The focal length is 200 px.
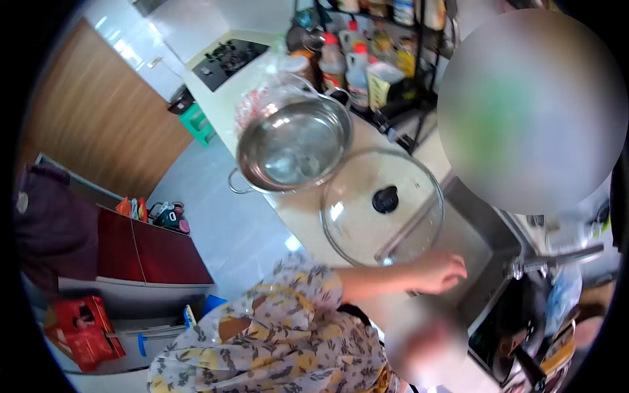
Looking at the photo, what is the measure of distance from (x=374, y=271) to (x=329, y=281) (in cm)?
8.3

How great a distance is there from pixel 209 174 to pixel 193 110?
0.72 m

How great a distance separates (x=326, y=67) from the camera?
1.538ft

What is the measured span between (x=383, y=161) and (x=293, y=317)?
42.6cm

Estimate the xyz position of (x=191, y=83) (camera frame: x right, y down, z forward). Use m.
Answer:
(-0.889, -0.818, 0.993)

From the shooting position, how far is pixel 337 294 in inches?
10.97

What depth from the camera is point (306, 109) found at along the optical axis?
0.55 metres

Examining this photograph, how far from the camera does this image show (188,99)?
149.2 centimetres

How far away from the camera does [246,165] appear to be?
1.745 feet

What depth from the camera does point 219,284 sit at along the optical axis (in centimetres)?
138.0

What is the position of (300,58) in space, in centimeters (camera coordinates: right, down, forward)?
(-6.1, -44.0, 50.2)

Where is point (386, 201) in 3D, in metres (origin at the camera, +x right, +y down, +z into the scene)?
(0.138, -0.002, 0.403)

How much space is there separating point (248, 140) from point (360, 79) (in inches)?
14.06

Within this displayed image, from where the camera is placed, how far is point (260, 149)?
1.798ft

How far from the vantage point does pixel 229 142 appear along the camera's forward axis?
0.66 meters

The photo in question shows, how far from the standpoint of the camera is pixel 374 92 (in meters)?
0.42

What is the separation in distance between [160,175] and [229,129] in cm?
210.5
